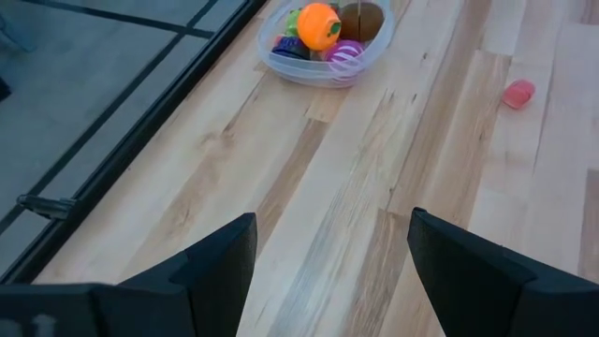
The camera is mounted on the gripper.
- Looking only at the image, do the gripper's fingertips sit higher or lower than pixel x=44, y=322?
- higher
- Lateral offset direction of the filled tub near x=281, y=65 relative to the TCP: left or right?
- left
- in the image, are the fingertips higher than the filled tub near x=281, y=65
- no
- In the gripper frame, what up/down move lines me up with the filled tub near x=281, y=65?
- 5.1 centimeters up
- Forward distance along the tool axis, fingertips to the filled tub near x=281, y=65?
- about 31.4 centimeters
